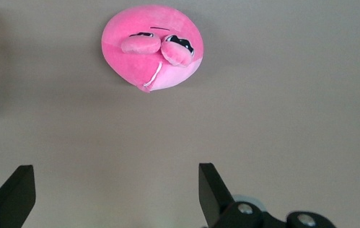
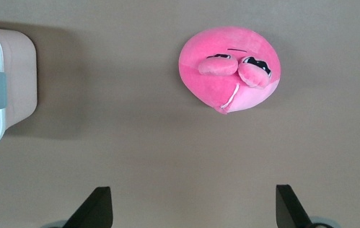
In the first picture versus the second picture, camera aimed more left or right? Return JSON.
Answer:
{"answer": "right"}
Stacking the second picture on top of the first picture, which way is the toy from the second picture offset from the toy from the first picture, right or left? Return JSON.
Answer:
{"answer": "right"}
